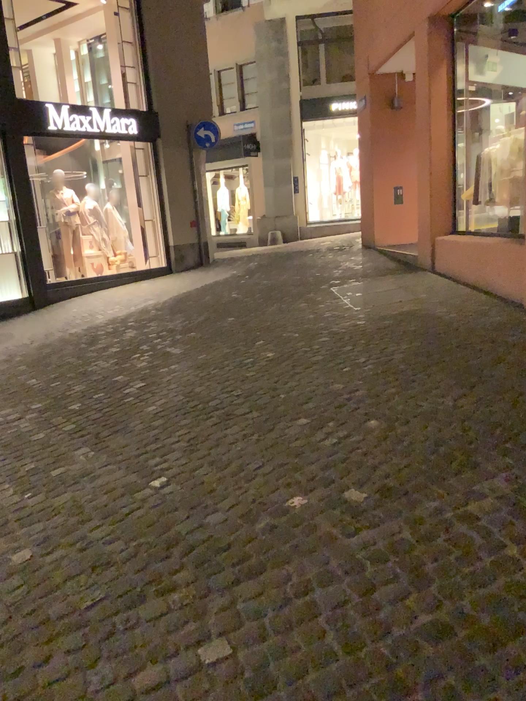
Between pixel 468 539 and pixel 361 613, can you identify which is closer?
pixel 361 613

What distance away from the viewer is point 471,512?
2309 millimetres

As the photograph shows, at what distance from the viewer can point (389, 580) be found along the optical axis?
2012 millimetres

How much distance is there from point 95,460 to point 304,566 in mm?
1691

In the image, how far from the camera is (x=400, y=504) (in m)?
2.45

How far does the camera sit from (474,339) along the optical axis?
4.45 meters

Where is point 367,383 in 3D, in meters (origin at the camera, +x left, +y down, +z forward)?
(-0.70, 0.27, 3.89)

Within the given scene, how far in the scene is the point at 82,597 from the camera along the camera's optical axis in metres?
2.20

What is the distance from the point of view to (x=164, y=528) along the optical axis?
258cm

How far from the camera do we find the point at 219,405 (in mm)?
3986

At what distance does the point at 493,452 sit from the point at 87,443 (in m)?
2.39

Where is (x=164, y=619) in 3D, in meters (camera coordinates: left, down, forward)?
(0.34, 0.96, 2.01)

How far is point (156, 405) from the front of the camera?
13.7 ft

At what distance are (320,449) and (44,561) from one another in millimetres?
1430

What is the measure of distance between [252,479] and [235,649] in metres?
1.12

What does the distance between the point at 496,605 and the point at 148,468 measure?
6.38ft

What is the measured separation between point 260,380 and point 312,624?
8.30 feet

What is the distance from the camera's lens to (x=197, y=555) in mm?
2346

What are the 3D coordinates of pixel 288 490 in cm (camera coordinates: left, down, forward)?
(-12, 69, 274)
